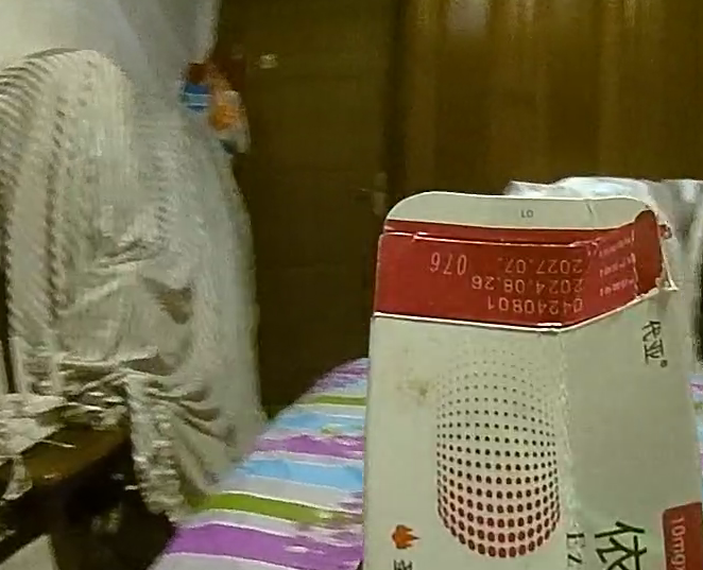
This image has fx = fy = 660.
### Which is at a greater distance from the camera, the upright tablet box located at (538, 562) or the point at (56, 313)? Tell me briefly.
The point at (56, 313).

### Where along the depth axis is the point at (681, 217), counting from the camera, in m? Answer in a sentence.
Its depth is about 1.84 meters.

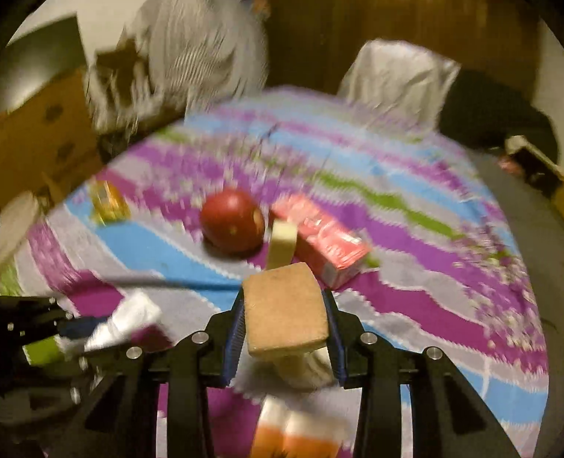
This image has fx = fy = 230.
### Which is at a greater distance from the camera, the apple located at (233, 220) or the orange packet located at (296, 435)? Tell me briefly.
The apple.

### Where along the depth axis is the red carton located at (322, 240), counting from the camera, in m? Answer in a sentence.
Its depth is about 0.24 meters.

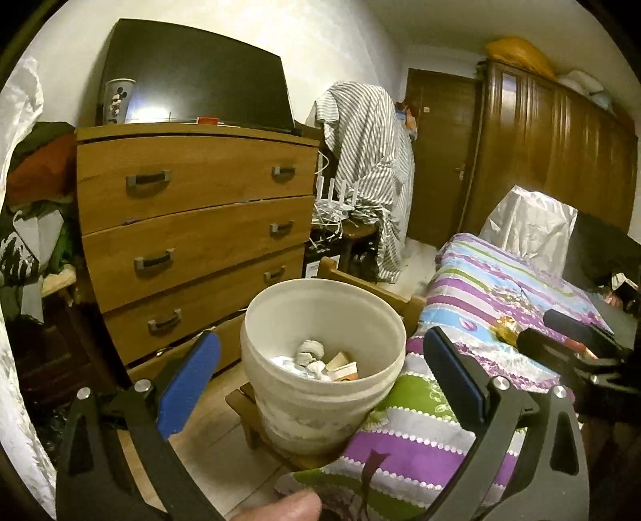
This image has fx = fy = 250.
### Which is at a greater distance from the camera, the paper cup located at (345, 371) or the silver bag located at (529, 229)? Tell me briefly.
The silver bag.

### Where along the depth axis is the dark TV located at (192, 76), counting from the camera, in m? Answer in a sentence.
Its depth is about 0.56 meters.

